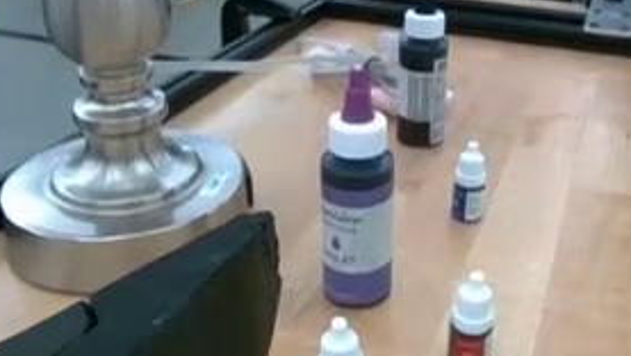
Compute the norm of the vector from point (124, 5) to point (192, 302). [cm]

30.4

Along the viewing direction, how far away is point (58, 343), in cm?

7.4

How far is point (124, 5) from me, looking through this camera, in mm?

362

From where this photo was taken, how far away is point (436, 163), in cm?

50.0

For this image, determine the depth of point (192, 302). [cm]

8.3

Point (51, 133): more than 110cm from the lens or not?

yep

